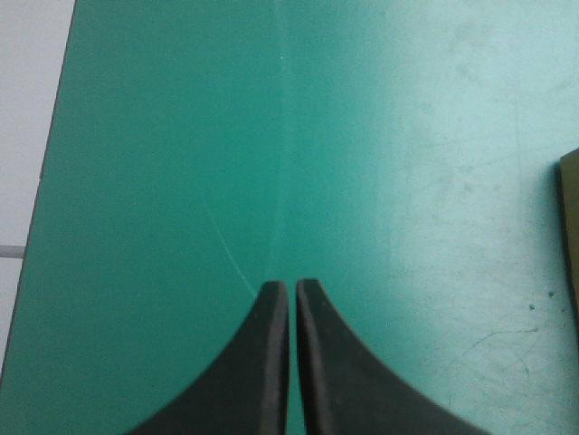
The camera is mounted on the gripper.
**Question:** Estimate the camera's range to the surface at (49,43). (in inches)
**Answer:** 15.3

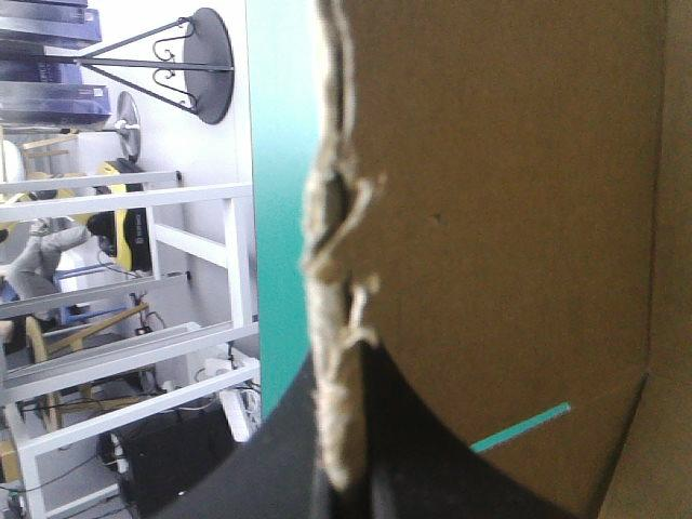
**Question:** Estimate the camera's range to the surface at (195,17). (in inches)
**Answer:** 109.7

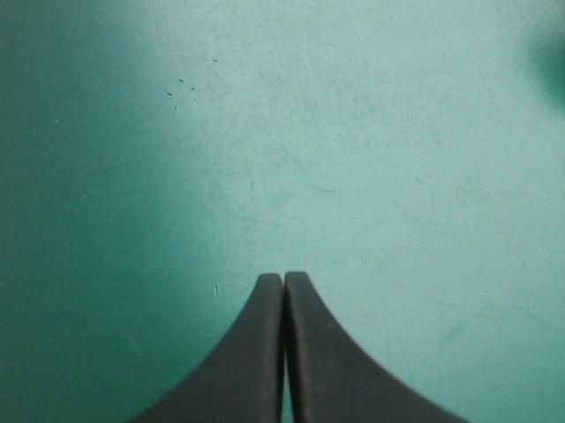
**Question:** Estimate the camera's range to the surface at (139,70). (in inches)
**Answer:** 12.2

